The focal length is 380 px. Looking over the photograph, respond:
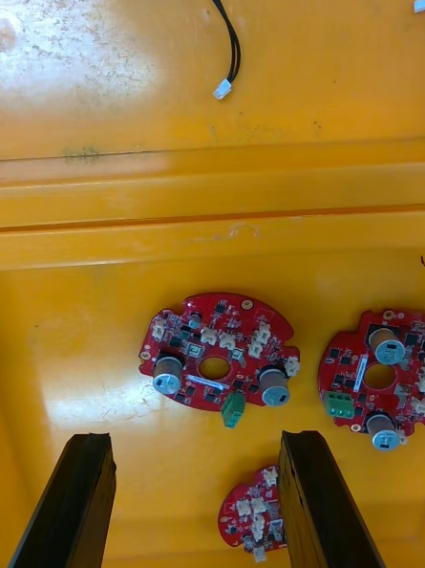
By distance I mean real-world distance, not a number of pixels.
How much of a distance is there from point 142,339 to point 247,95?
0.487 feet

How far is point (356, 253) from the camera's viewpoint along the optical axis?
8.55 inches

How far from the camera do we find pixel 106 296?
217 millimetres

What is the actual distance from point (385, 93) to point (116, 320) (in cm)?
18.9

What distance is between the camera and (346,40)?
175mm

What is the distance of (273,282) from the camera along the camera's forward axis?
0.221 metres

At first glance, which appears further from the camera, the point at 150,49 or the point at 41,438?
the point at 41,438

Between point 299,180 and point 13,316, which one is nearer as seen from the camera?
point 299,180

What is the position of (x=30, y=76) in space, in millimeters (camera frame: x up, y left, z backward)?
(101, 89, -173)

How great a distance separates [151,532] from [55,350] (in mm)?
174

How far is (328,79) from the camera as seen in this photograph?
0.181 m

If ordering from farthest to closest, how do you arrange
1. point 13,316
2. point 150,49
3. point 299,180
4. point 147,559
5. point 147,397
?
point 147,559 > point 147,397 > point 13,316 > point 150,49 > point 299,180

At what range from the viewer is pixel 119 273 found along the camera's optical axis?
0.211 m

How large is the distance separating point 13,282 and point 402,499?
32.2 centimetres

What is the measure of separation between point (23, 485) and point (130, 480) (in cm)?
7.6

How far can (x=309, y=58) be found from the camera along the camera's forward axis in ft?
0.580

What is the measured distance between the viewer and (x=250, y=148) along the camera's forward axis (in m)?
0.191

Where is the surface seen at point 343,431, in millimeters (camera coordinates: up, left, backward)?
(-103, -91, -269)

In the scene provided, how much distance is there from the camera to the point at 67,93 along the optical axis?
177mm

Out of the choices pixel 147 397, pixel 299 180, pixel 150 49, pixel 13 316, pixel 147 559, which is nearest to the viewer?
pixel 299 180

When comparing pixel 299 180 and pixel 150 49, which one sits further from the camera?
pixel 150 49

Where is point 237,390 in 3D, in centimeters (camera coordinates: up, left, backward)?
(-6.7, -1.5, -23.9)

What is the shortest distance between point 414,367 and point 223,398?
0.396ft
